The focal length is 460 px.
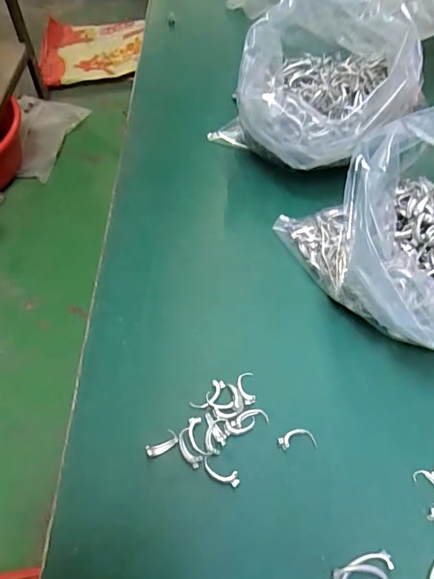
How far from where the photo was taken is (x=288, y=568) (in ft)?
0.780

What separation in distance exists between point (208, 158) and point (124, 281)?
5.95 inches

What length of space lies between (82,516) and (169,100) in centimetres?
36.9

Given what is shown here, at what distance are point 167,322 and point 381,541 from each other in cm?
18.5

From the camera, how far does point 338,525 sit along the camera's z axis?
9.83 inches

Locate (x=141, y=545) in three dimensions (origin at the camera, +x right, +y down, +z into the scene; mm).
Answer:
(-41, 140, 241)

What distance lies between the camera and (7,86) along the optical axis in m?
1.296

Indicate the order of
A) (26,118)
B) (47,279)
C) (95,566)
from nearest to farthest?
(95,566)
(47,279)
(26,118)

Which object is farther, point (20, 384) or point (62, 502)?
point (20, 384)

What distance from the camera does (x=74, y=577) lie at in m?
0.228

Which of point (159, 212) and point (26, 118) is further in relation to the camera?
point (26, 118)

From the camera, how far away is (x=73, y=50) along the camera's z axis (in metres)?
1.591

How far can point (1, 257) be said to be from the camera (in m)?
1.212

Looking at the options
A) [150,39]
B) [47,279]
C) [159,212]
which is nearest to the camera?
[159,212]

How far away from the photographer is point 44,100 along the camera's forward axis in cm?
148.6

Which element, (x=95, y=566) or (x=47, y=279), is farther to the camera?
(x=47, y=279)

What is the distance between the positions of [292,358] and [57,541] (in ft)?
0.585

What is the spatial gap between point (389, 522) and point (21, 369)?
0.984 metres

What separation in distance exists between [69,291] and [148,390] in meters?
0.920

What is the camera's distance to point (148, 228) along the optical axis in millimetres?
369

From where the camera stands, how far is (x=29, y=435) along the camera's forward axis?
38.97 inches

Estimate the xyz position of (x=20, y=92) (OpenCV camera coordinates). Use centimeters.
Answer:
(-61.6, -61.2, 145.1)

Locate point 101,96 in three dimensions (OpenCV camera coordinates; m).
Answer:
(-0.378, -0.624, 1.517)
